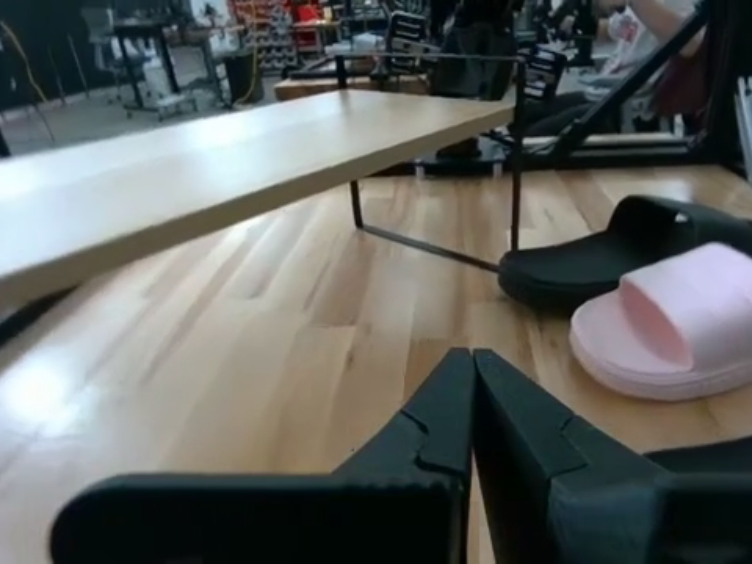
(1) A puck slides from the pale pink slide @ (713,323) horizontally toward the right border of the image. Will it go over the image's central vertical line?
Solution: No
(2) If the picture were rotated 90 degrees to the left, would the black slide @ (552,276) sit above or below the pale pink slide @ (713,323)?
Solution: Below
